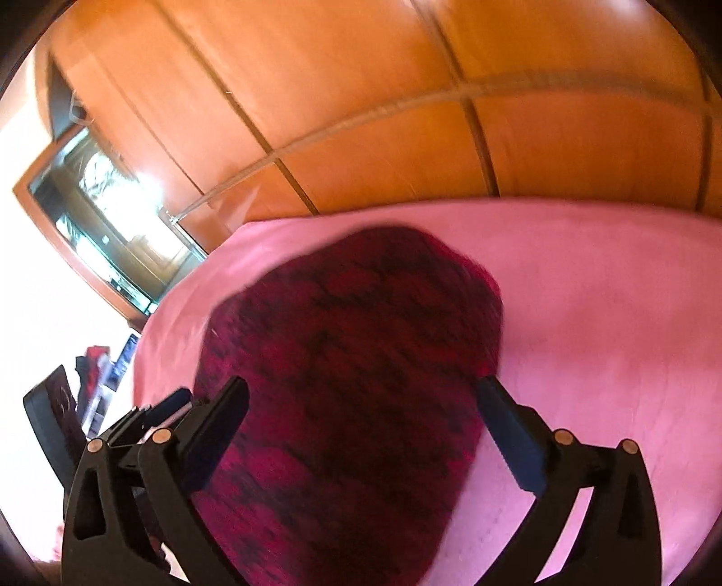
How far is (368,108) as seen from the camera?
35.6cm

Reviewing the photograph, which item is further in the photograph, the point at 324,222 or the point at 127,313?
the point at 127,313

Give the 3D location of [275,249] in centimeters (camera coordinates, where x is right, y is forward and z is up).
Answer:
(-16.9, 52.6, 11.3)

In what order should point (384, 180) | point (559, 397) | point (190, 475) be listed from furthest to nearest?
point (384, 180) > point (559, 397) > point (190, 475)

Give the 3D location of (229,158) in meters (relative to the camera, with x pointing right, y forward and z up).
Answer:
(-0.316, 0.551, 0.357)

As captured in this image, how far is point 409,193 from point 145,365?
2.269 ft

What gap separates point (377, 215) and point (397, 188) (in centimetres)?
8.3

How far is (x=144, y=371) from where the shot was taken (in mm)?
488

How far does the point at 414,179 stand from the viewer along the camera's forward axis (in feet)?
1.443

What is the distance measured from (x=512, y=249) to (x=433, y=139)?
0.234 m

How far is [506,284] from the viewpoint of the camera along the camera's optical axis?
8.79 inches

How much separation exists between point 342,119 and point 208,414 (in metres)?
0.467

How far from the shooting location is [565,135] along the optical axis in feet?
0.819

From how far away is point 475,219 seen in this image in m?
0.313

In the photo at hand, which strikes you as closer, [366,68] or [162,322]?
[366,68]

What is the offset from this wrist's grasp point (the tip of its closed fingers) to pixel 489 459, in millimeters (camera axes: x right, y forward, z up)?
(81, 13, -61)

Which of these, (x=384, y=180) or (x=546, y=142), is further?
(x=384, y=180)

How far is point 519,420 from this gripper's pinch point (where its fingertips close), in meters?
0.075

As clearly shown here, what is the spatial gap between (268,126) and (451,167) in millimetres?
357

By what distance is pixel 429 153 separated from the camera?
38.6 cm

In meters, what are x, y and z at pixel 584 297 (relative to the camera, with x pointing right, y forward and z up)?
(0.182, 0.171, 0.007)

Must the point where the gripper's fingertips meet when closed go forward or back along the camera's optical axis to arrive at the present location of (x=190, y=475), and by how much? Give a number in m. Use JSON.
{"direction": "back", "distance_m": 0.074}

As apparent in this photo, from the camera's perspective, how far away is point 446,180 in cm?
41.4

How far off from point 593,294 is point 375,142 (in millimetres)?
392

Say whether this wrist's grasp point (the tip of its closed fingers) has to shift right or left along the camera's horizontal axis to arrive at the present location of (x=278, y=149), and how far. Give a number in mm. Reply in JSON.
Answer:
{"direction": "left", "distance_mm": 170}

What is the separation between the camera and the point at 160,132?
1.688ft

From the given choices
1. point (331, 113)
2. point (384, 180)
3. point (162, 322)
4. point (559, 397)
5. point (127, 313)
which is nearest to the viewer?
point (559, 397)
